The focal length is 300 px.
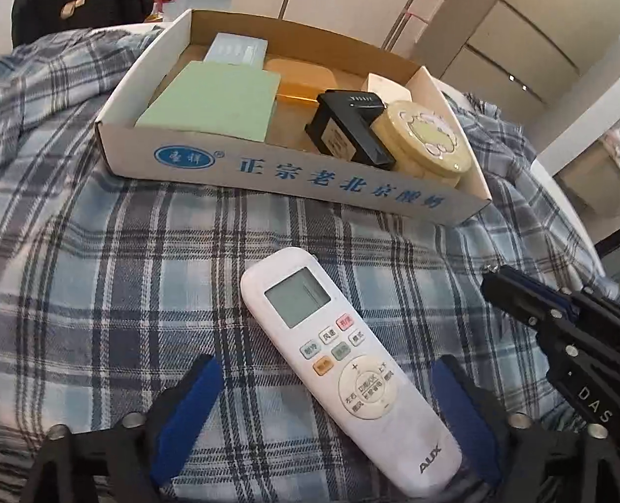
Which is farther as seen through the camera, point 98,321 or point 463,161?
point 463,161

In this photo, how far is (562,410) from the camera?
0.505ft

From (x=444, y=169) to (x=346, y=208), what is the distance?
2.59 inches

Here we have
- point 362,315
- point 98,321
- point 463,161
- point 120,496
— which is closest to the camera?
point 120,496

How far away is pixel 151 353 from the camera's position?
0.382 ft

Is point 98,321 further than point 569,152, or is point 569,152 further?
point 569,152

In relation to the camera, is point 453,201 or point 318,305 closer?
point 318,305

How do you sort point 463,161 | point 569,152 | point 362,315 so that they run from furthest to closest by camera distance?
point 569,152, point 463,161, point 362,315

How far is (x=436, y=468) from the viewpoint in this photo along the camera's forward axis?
0.358ft

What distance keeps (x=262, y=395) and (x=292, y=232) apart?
3.44 inches

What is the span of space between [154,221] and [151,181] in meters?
0.03

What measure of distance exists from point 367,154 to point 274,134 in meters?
0.07

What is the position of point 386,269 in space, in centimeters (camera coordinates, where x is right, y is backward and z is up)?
(4.5, -17.6, -1.0)

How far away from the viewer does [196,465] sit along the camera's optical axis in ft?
0.32

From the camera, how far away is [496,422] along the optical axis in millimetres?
62

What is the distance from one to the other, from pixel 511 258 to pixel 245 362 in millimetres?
232

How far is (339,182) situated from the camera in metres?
0.16

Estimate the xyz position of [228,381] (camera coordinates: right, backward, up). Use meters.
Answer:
(-0.037, -0.121, -0.056)

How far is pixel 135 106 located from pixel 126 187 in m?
0.05

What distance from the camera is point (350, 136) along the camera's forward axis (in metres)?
0.17

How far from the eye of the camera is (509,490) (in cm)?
3.8

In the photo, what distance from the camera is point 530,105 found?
946mm

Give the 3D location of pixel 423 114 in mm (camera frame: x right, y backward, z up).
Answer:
(77, -186, 97)
